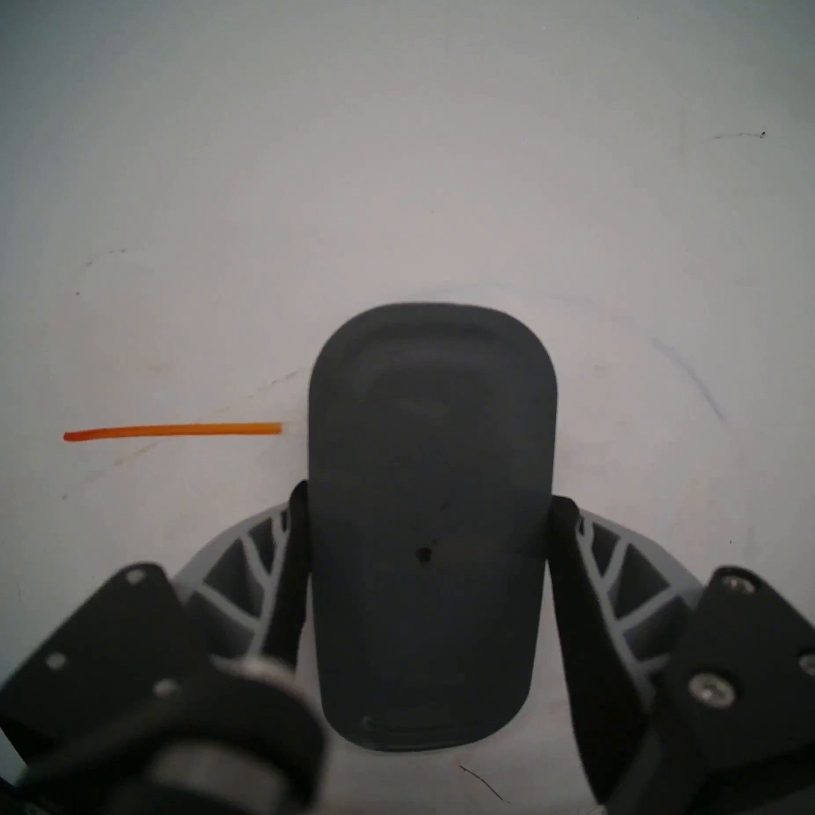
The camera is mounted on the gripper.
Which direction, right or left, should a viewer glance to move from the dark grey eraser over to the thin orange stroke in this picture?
left
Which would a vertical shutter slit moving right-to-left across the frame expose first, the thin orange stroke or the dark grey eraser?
the dark grey eraser
